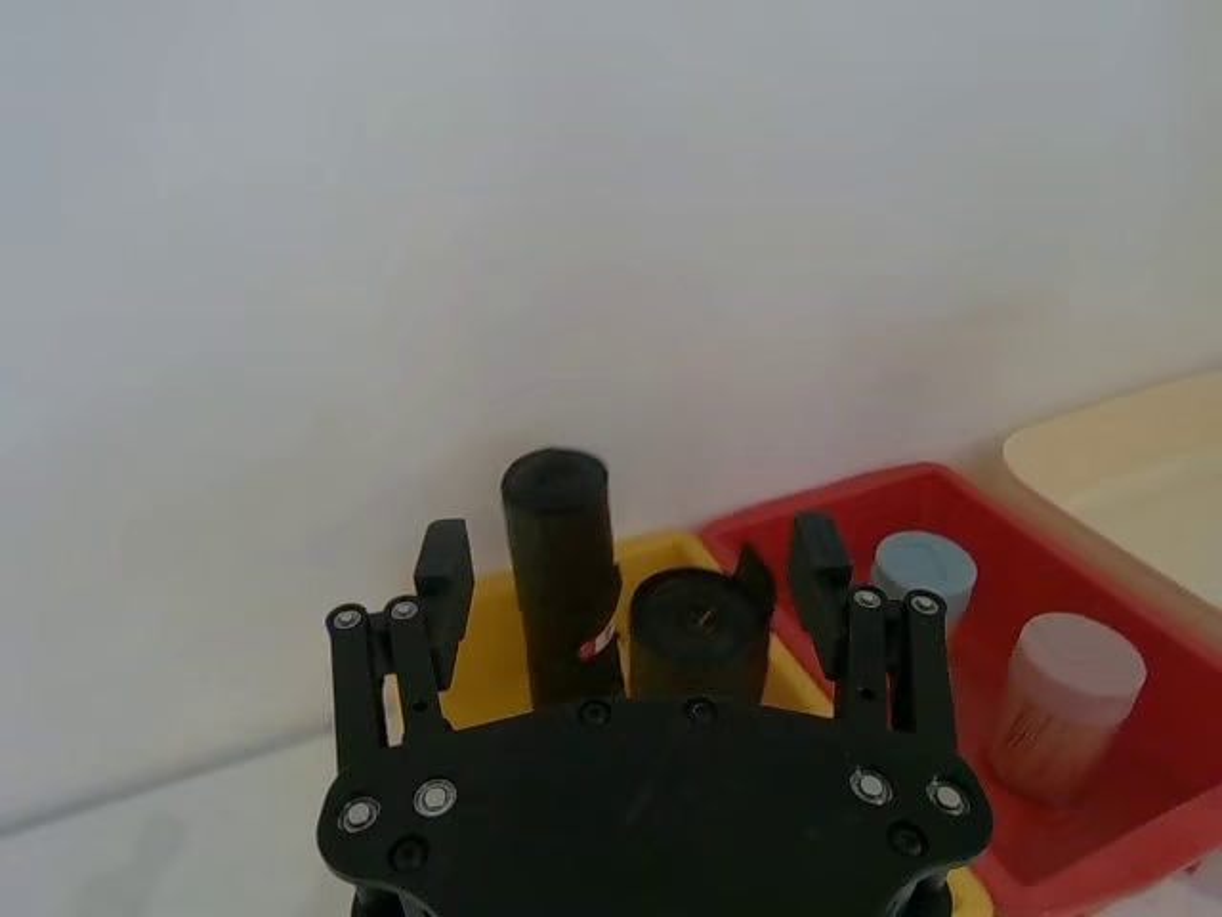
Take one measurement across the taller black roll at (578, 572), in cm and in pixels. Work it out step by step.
Real size ~ 4.2 cm
Endpoints: (516, 581), (615, 568)
Size in the image = sqrt((615 - 516)**2 + (581 - 568)**2) = 100 px
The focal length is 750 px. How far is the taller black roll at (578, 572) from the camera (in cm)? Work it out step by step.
Depth = focal length * real size / size in the image = 750 * 4.2 / 100 = 31.5 cm
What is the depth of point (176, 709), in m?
0.356
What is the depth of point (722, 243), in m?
0.359
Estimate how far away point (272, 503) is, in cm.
32.0
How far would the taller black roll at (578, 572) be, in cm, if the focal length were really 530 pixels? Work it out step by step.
Depth = focal length * real size / size in the image = 530 * 4.2 / 100 = 22.3 cm
